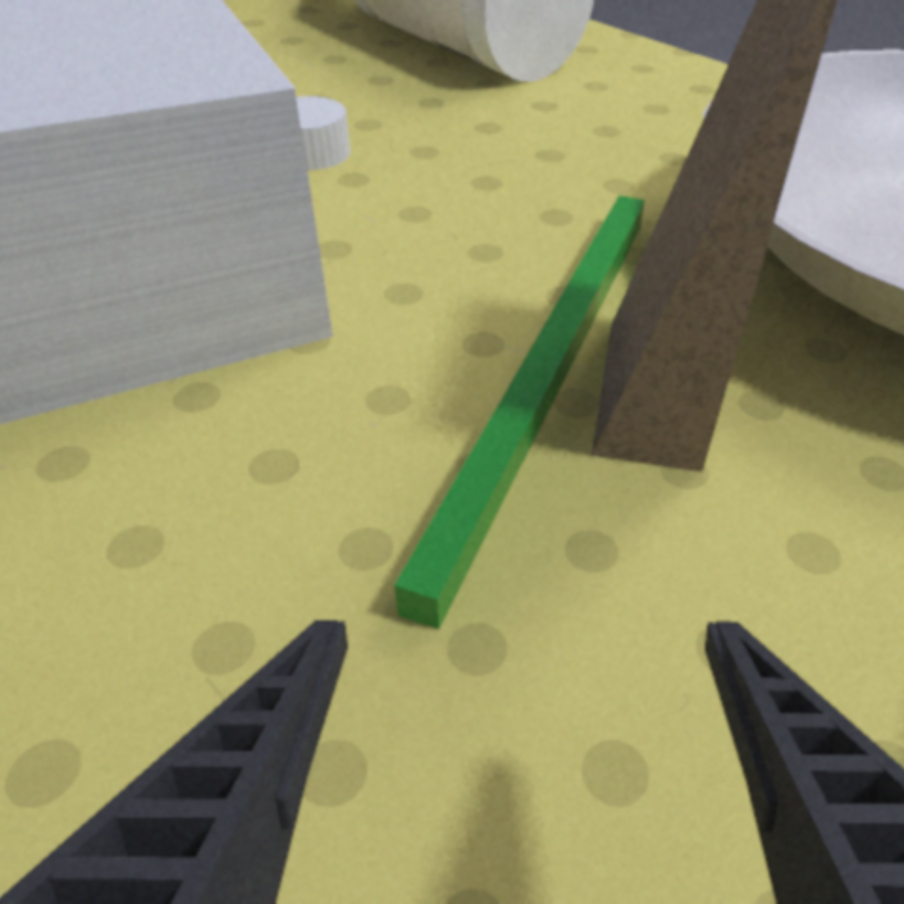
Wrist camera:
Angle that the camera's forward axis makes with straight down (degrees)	45
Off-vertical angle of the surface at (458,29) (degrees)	20
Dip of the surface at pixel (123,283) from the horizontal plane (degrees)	90
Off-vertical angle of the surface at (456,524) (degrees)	90
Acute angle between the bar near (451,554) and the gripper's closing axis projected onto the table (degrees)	71
